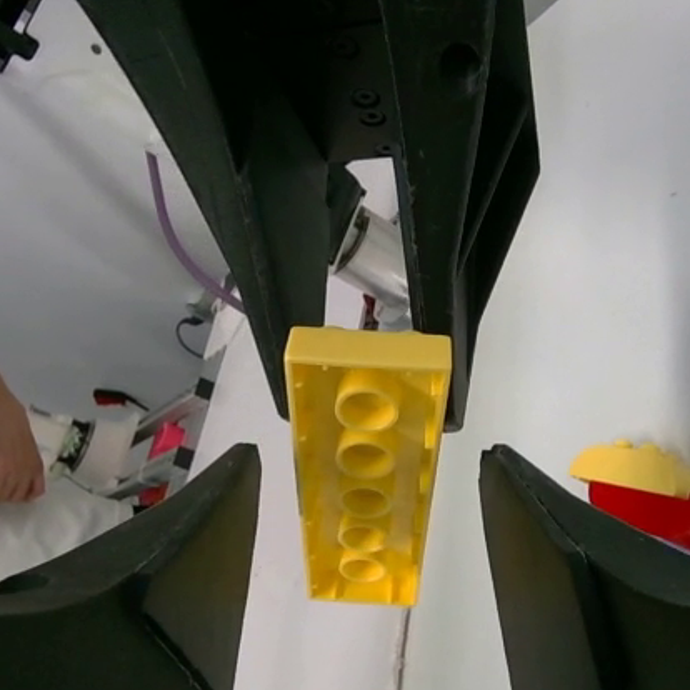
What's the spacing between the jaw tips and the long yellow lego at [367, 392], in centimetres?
3.2 centimetres.
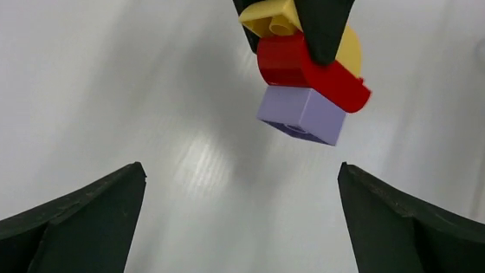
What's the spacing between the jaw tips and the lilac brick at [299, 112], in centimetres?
4.0 centimetres.
